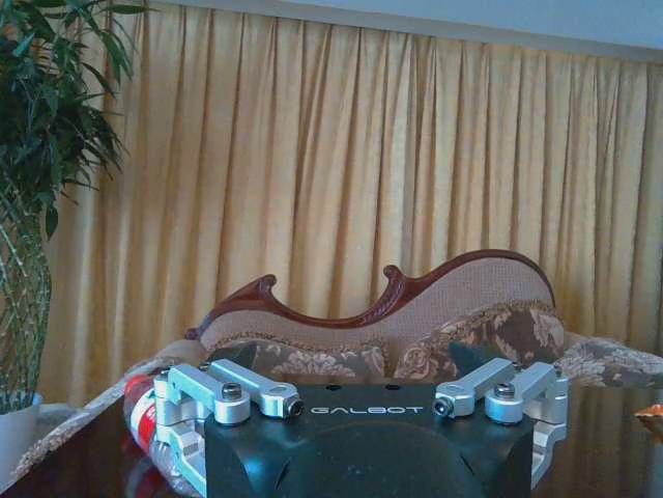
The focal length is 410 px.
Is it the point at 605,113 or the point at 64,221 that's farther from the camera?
the point at 605,113

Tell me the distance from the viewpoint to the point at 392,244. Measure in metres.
about 2.38 m

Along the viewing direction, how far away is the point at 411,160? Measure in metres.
about 2.43 m

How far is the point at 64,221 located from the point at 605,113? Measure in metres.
about 3.30 m

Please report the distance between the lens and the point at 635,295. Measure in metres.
about 2.60 m

